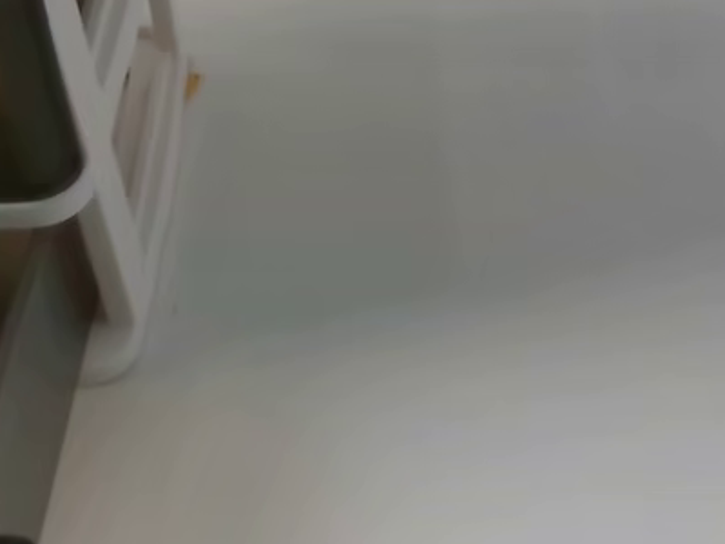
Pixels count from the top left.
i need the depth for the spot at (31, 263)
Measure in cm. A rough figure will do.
~41 cm

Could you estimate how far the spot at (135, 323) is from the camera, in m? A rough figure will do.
~0.47 m

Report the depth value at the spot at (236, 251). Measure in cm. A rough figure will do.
~50 cm

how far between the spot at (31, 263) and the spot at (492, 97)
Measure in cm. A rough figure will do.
~27 cm

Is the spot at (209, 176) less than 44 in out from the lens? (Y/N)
Y

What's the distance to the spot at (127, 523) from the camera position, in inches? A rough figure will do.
~16 in

